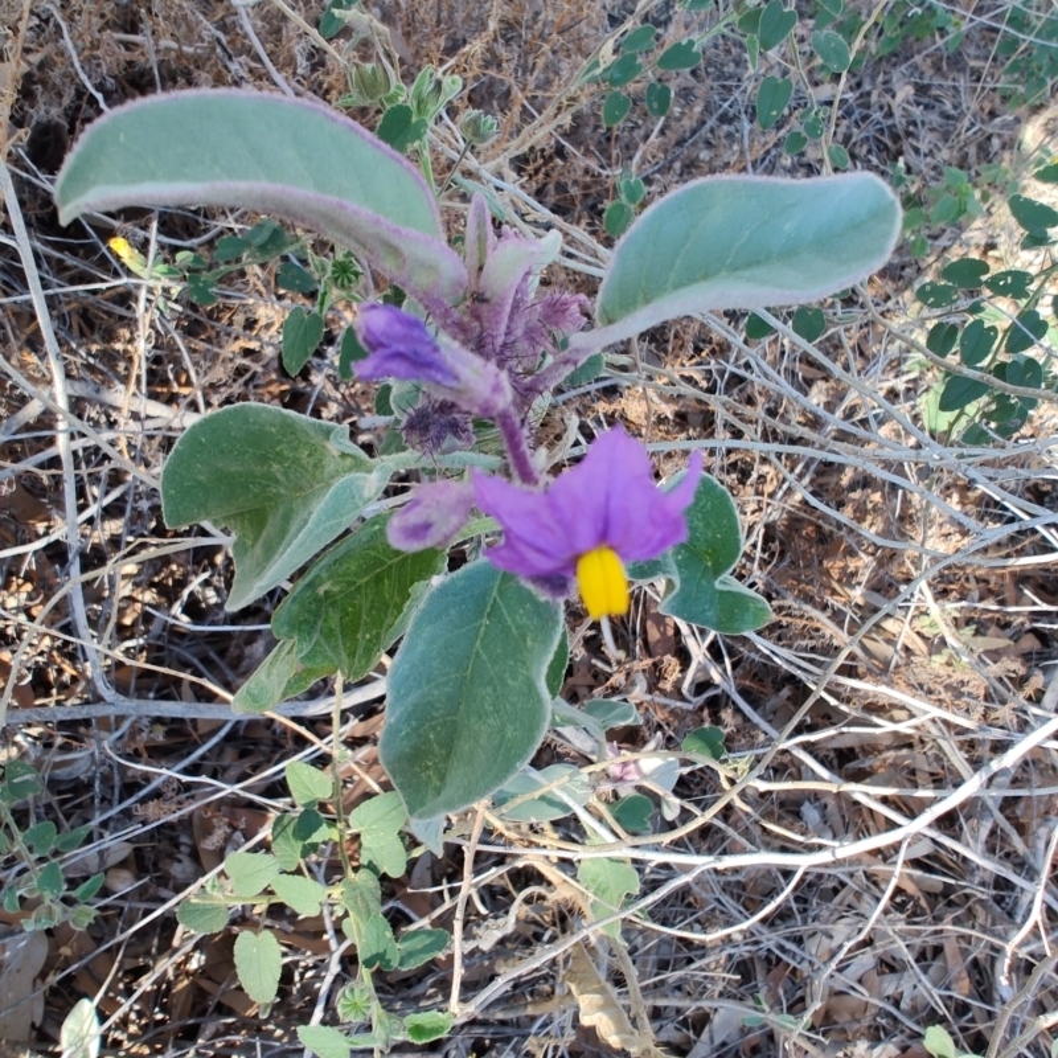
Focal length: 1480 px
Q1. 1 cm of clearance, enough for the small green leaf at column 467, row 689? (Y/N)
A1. N.

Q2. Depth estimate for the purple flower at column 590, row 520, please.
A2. Around 18.3 cm.

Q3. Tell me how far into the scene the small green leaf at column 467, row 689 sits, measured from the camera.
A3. I'd say 23.2 cm.

